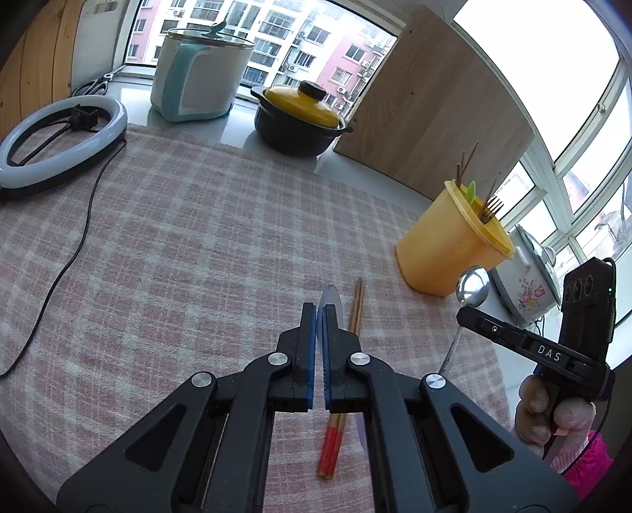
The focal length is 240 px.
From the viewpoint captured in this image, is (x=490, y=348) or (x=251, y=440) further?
(x=490, y=348)

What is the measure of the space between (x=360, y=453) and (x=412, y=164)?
0.588 m

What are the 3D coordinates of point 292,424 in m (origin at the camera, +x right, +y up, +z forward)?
(-0.020, -0.141, 0.158)

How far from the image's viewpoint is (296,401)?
65 mm

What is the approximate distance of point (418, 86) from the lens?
403 millimetres

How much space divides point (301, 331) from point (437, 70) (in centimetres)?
56.9

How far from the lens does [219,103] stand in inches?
13.60

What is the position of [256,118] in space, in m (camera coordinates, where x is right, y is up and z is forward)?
(-0.105, 0.229, 0.372)

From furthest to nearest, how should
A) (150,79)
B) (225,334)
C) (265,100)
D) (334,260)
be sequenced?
(150,79) > (265,100) > (334,260) > (225,334)

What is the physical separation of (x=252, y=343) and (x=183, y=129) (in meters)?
0.341

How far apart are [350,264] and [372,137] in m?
0.334

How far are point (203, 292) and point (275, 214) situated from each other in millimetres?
136

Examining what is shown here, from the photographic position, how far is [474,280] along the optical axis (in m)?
0.195

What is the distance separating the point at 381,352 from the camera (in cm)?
24.3

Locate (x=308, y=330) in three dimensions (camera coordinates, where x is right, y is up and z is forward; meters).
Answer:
(-0.003, -0.034, 0.097)

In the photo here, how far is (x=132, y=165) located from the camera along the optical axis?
8.94 inches

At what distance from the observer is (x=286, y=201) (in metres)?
0.319

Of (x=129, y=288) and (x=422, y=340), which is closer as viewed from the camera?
(x=129, y=288)

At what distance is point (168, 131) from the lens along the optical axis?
0.294m

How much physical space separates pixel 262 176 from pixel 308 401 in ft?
1.017

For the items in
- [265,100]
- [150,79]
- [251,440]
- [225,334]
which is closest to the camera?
[251,440]

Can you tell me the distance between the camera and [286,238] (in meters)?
0.279

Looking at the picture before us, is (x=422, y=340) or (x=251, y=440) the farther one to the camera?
(x=422, y=340)
